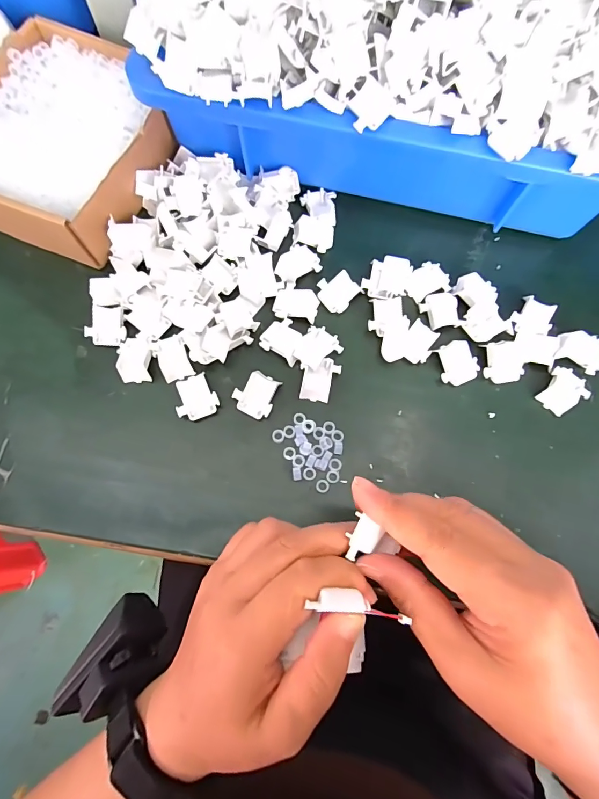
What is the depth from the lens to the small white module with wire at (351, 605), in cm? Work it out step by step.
Edge pixels: (305, 605), (412, 620)
Actual span across the view ~ 4.9 cm
Apparent span = sqrt((412 - 305)**2 + (620 - 605)**2) = 108 px
Focal length ~ 400 px
Depth = focal length * actual span / apparent span = 400 * 4.9 / 108 = 18.1 cm
